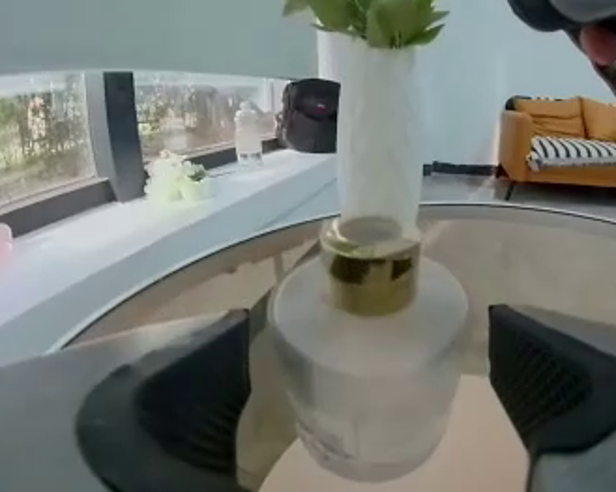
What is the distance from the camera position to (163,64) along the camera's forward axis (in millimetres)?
566

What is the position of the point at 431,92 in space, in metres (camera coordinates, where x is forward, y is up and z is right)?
(1.792, 1.158, 0.921)

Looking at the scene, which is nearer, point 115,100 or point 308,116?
point 115,100

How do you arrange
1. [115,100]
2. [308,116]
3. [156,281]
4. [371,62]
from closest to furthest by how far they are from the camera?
[371,62] < [156,281] < [115,100] < [308,116]

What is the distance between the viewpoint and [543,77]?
136.1 cm

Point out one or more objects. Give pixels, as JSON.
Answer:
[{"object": "jar", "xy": [375, 130]}]

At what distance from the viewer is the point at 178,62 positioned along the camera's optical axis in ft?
1.957

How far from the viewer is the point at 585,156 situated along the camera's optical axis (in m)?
1.024

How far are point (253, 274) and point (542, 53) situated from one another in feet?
7.945

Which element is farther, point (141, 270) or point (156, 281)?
point (141, 270)

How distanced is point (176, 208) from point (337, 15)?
0.528 metres

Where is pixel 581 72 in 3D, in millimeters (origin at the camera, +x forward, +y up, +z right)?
(1197, 1200, 1995)

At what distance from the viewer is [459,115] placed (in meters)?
1.787

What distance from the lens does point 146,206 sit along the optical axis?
60.6cm

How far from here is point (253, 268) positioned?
309mm

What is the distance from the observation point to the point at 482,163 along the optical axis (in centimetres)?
189.6

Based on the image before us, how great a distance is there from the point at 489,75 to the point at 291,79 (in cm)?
162.2

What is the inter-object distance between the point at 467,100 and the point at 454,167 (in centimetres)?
56.0
